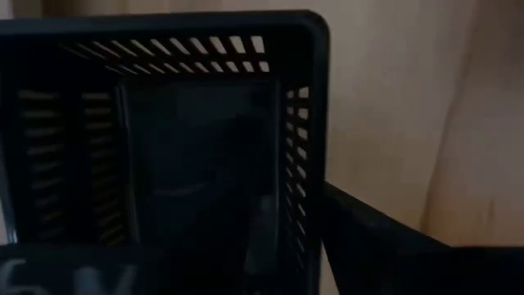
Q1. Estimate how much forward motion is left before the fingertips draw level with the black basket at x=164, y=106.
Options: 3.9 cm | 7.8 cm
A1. 3.9 cm

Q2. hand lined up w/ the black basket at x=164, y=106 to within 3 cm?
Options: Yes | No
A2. No

